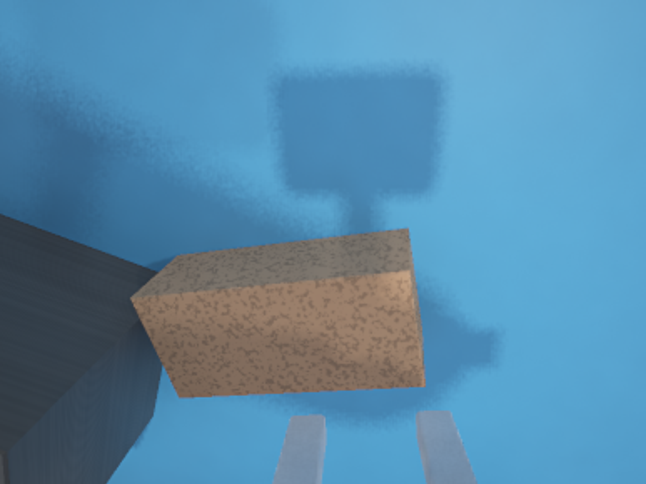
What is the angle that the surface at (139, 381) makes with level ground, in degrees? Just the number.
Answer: 90
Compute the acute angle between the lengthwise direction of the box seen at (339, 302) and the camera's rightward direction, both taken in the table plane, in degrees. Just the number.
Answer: 12
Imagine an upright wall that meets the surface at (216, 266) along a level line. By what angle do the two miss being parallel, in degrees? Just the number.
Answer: 0
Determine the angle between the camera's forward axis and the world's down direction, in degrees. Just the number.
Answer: 28
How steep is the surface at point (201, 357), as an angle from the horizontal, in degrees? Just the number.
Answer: 0
